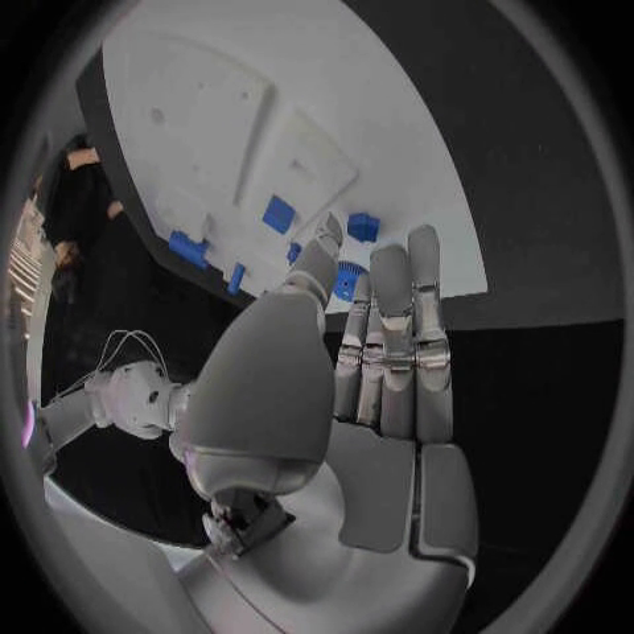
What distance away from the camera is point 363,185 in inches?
4.23

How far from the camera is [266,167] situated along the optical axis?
0.361 ft

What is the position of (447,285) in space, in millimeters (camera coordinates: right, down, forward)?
(136, -26, 163)

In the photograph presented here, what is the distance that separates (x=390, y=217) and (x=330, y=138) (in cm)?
6.3

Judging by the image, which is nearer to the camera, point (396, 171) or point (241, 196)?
point (396, 171)

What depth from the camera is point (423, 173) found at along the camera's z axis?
85 millimetres

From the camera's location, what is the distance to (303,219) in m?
0.141

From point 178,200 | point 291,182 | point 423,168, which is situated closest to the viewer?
point 423,168

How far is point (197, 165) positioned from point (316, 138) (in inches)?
4.25

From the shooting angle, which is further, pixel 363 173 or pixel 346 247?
pixel 346 247

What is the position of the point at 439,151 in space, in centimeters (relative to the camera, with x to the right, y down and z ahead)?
(6.6, -7.3, 7.0)

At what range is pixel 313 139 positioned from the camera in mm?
85

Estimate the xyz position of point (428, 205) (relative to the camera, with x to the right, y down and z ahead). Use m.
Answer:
(0.074, -0.060, 0.101)

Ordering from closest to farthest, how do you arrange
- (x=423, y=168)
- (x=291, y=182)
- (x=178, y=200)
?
1. (x=423, y=168)
2. (x=291, y=182)
3. (x=178, y=200)

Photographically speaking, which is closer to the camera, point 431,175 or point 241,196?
point 431,175

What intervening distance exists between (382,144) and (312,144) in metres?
0.040

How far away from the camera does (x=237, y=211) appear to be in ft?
0.532

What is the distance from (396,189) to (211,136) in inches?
5.19

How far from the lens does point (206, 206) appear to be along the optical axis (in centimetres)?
16.1

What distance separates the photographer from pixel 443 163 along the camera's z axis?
0.244ft

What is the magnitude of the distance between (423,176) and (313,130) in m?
0.068

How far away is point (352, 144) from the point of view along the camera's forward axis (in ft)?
0.283

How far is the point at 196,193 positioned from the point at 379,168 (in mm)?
173
